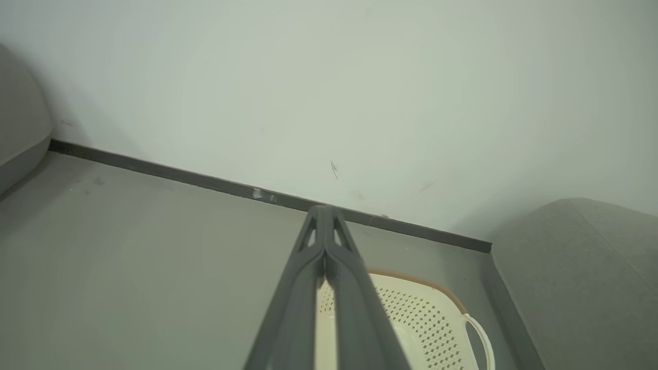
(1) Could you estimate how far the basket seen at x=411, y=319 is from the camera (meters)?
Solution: Approximately 0.520 m.
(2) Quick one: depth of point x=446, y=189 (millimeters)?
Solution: It's roughly 666 mm from the lens.
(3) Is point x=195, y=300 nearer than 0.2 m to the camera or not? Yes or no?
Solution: No
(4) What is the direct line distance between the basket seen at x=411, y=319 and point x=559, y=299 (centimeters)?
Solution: The distance is about 27.5 cm.
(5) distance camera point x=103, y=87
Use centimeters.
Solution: 57.7 cm, roughly.
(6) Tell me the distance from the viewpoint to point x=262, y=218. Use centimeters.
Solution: Its depth is about 69.4 cm.
